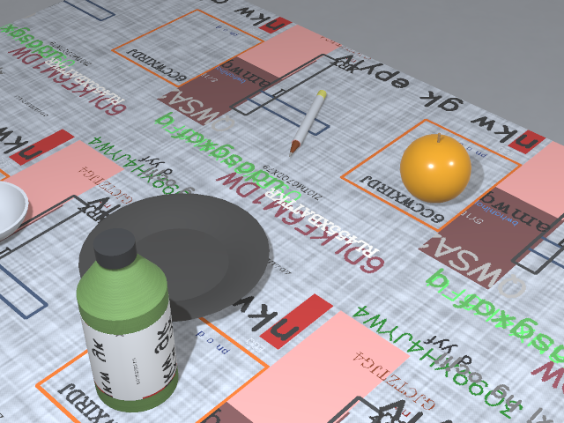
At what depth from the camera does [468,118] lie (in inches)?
42.03

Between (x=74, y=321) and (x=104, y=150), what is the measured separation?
252 millimetres

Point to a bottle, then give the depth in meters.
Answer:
(127, 325), 0.697 meters

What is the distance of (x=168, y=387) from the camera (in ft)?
2.507

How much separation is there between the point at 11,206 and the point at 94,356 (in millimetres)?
272

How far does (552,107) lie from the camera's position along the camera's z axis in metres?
2.638

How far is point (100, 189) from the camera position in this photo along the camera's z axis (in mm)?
978

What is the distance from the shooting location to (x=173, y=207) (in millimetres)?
935

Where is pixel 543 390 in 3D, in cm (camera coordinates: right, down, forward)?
(21.0, 14.4, 77.2)

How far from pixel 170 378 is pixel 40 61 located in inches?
21.99

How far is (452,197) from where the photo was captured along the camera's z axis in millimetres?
934

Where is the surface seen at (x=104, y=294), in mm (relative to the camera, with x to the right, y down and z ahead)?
(-128, 60, 692)

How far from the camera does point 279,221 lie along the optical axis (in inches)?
36.86

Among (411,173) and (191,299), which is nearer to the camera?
(191,299)

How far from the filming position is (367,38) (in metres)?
2.941

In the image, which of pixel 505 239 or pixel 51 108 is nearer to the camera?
pixel 505 239

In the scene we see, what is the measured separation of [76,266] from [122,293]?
8.41 inches

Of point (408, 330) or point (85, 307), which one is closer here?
point (85, 307)
